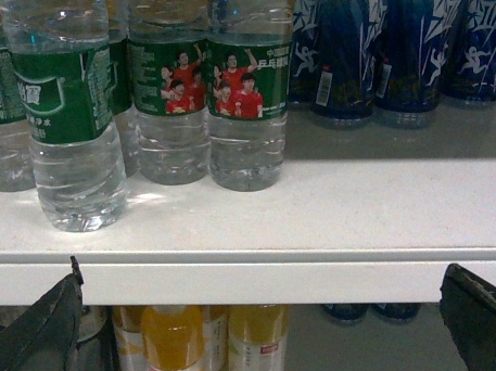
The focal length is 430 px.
Q: Which side would I find the bottle near (x=51, y=0) on relative to my fingers, left or right?
A: left
Q: Robot self-check: advance 30 cm in gripper direction; still short of the bottle near (x=51, y=0)?
A: no
